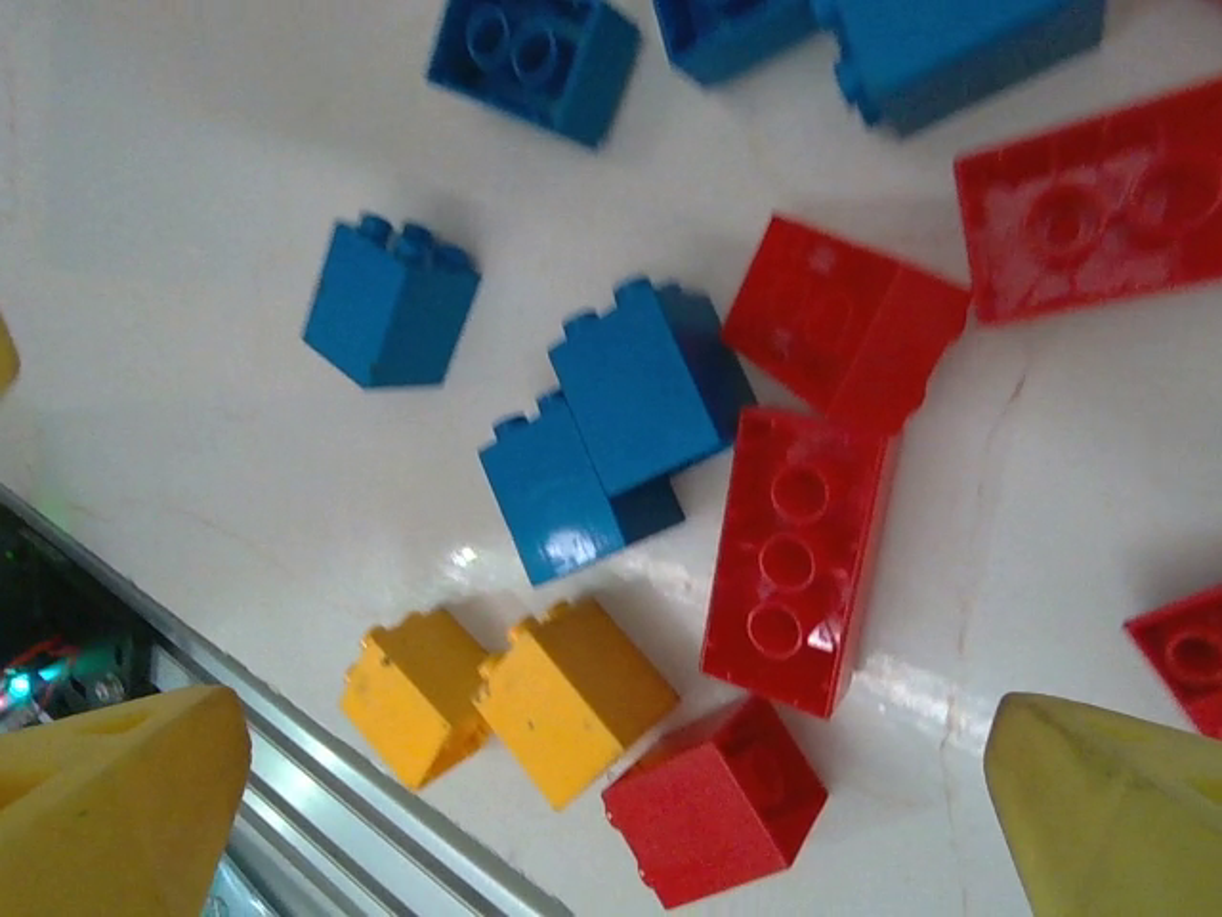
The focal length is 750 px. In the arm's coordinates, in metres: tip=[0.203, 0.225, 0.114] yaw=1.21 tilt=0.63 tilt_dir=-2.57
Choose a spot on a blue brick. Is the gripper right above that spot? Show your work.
Blue brick: at (392, 300)
Where the gripper would land: (805, 577)
Offset right in the image ≈ -0.112 m
Offset up in the image ≈ 0.064 m
Image right, in the arm's axes = (cos(yaw), sin(yaw)) = (cos(1.21), sin(1.21)) = (0.353, 0.936)
Image up, in the arm's axes = (-sin(yaw), cos(yaw)) = (-0.936, 0.353)
Move = offset right * image right + offset up * image up = -0.112 * (0.353, 0.936) + 0.064 * (-0.936, 0.353) = (-0.099, -0.082) m
New position = tip + move = (0.203, 0.225) + (-0.099, -0.082) = (0.104, 0.143) m
Distance to move = sqrt((-0.099)^2 + (-0.082)^2) = 0.129 m
Lined up (within 0.02 m)? 0.129 >= 0.02, so no
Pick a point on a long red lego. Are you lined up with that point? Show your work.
Long red lego: at (808, 478)
Where the gripper would land: (805, 577)
Offset right in the image ≈ 0.000 m
Offset up in the image ≈ 0.022 m
Image right, in the arm's axes = (cos(yaw), sin(yaw)) = (cos(1.21), sin(1.21)) = (0.353, 0.936)
Image up, in the arm's axes = (-sin(yaw), cos(yaw)) = (-0.936, 0.353)
Move = offset right * image right + offset up * image up = 0.000 * (0.353, 0.936) + 0.022 * (-0.936, 0.353) = (-0.021, 0.008) m
New position = tip + move = (0.203, 0.225) + (-0.021, 0.008) = (0.182, 0.233) m
Distance to move = sqrt((-0.021)^2 + 0.008^2) = 0.022 m
Lined up (within 0.02 m)? 0.022 >= 0.02, so no
